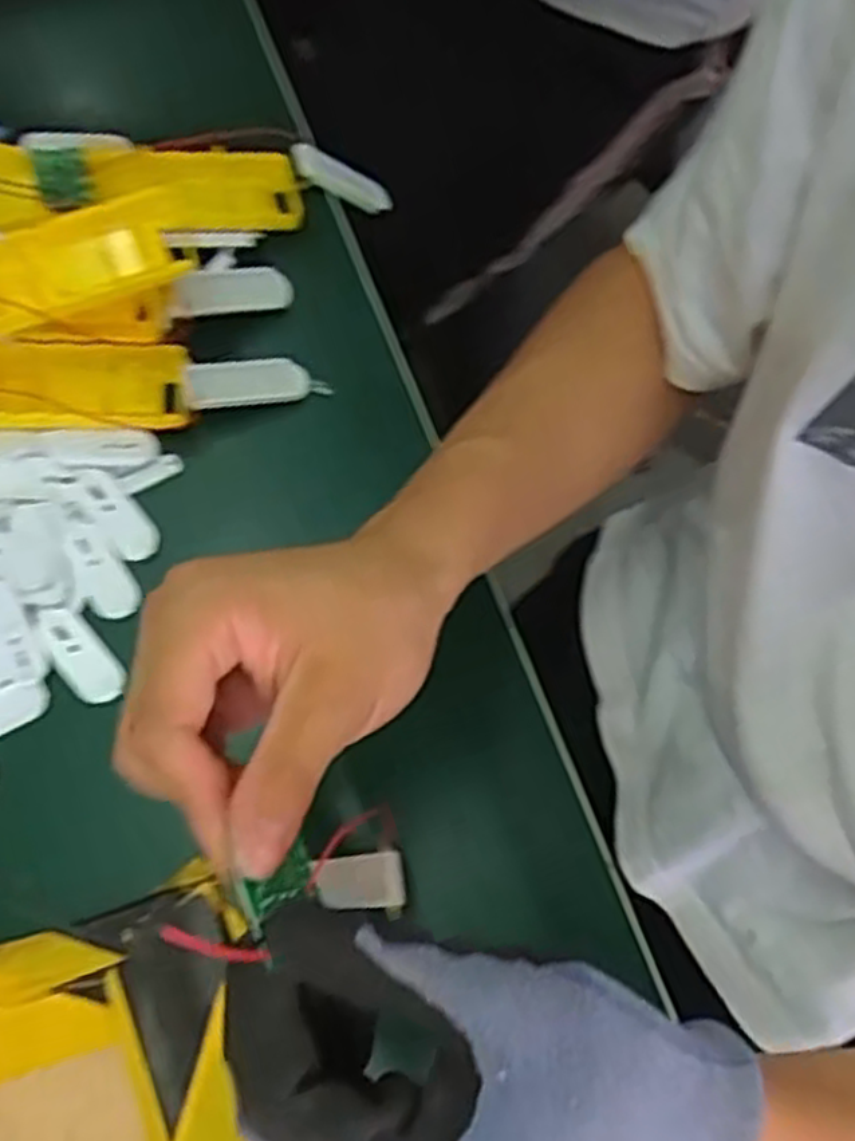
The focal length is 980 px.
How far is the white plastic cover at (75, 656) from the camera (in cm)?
44.4
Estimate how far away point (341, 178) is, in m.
0.527
